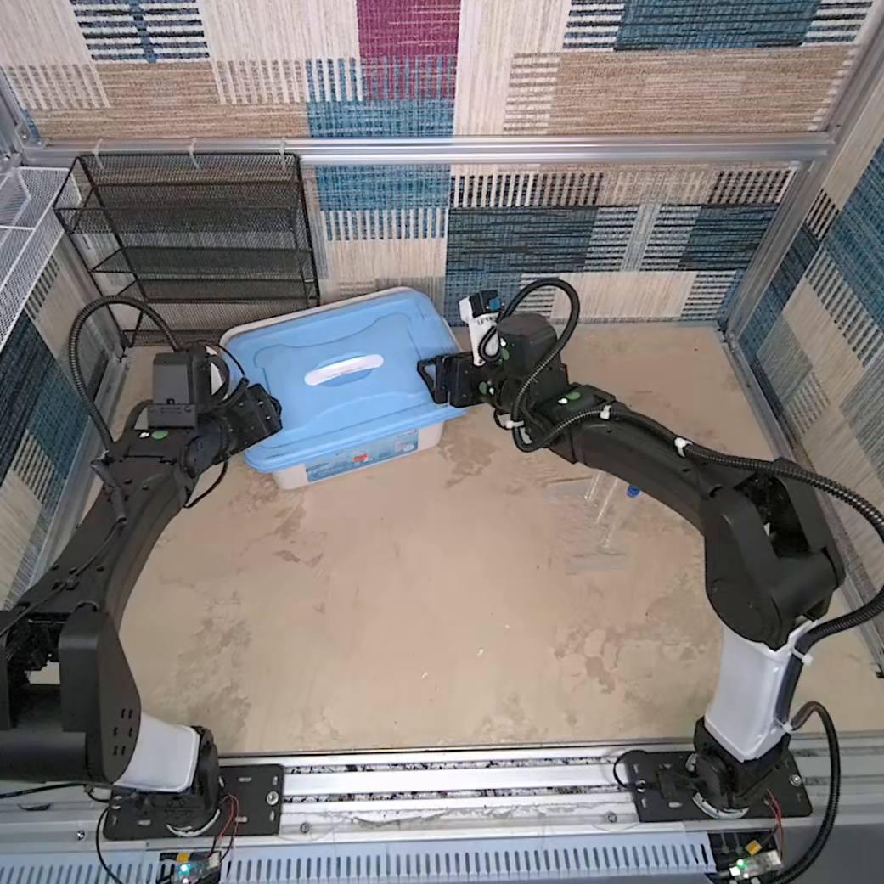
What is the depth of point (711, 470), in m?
0.554
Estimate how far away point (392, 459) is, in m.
1.032
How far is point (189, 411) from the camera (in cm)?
66.3
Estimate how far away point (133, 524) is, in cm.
52.7
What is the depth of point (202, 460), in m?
0.646
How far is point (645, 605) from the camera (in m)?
0.892
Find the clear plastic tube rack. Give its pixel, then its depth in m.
(590, 525), 0.971 m
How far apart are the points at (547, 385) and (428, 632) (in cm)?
37.8
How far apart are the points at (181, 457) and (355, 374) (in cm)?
35.2
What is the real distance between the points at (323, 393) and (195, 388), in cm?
24.8
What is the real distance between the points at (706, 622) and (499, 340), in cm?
50.1
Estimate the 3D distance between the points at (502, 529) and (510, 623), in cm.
12.8
